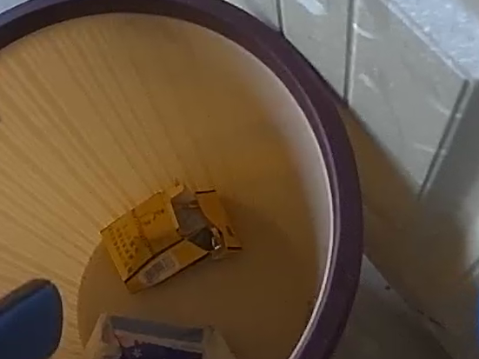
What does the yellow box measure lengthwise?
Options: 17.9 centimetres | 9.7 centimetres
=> 9.7 centimetres
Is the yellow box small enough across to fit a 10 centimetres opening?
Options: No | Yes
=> Yes
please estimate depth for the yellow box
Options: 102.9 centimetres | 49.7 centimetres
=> 49.7 centimetres
